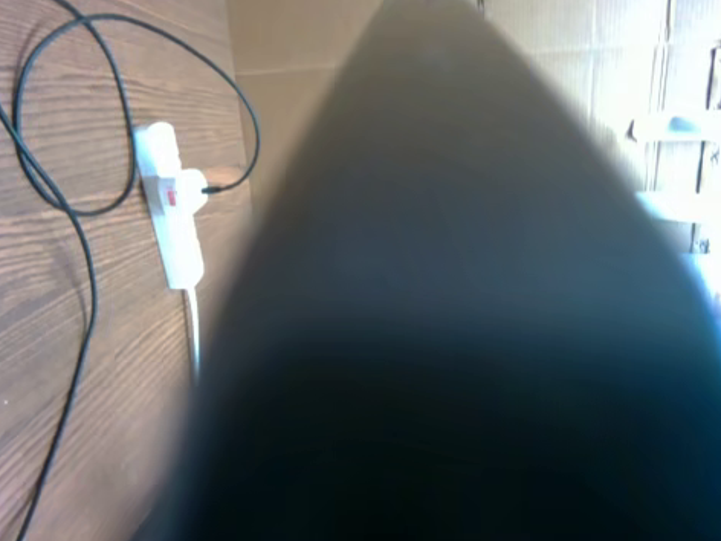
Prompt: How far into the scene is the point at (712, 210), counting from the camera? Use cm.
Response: About 87.5 cm

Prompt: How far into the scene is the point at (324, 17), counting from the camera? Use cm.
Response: About 87.6 cm

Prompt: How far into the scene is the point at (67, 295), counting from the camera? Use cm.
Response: About 47.3 cm

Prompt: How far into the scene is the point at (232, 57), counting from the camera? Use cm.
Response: About 89.6 cm

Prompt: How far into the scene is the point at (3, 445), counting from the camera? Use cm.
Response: About 39.8 cm

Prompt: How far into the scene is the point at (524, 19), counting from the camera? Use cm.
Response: About 82.8 cm

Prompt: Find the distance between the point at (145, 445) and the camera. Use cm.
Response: About 58.5 cm

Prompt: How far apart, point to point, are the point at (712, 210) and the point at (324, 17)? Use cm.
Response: About 78.5 cm

